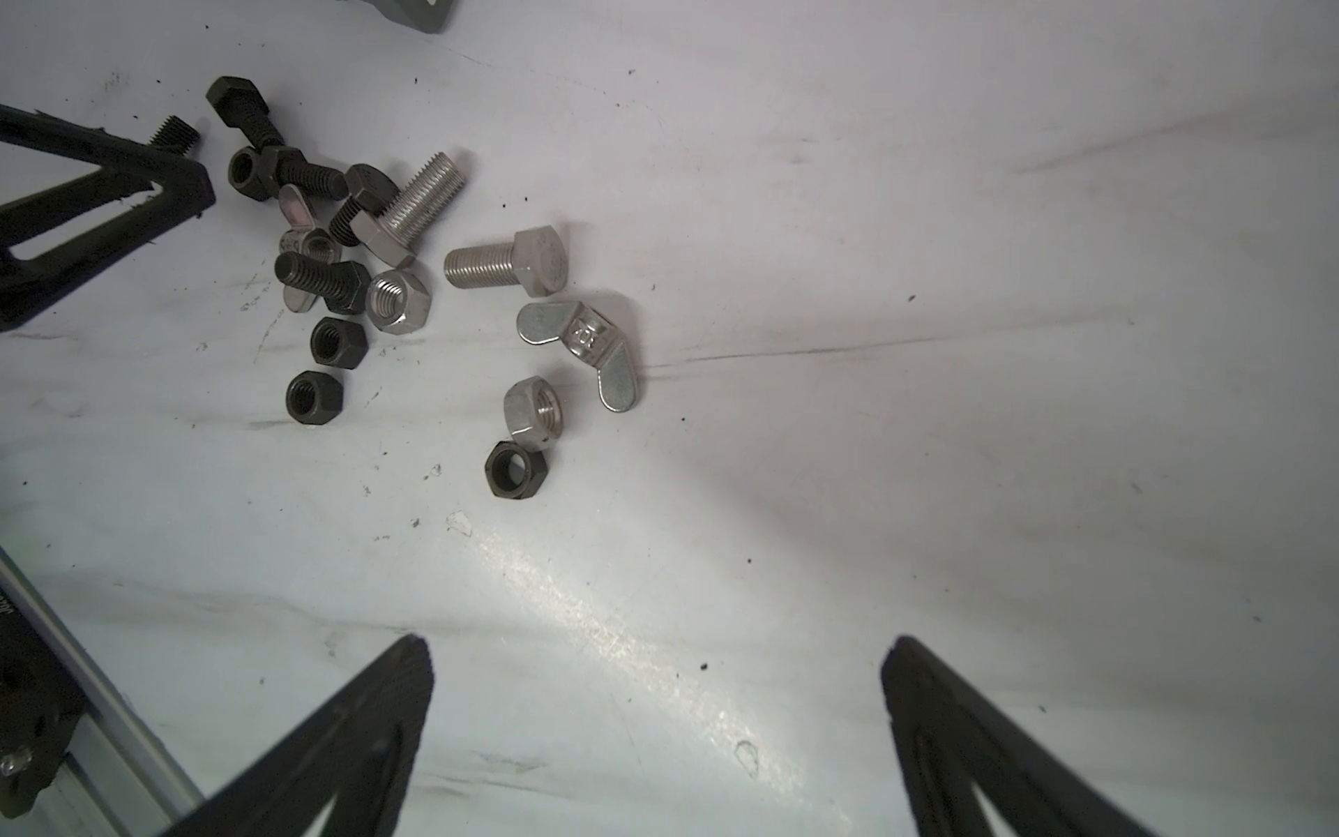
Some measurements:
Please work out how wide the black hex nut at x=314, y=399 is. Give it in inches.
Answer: Close to 1.0 inches.
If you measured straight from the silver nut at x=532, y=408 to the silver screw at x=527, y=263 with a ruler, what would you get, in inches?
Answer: Just about 2.0 inches.
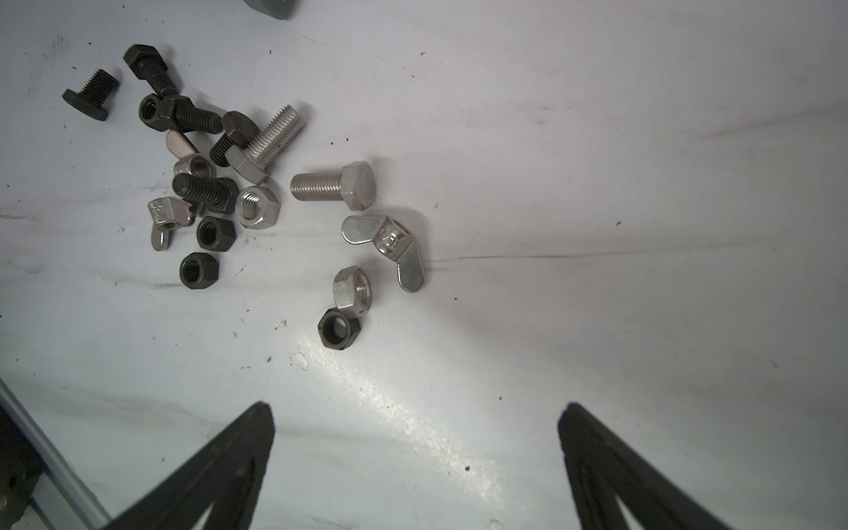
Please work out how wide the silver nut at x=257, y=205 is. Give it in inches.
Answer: Close to 1.0 inches.
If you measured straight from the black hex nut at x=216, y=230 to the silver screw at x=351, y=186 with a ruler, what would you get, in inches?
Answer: Just about 4.5 inches.
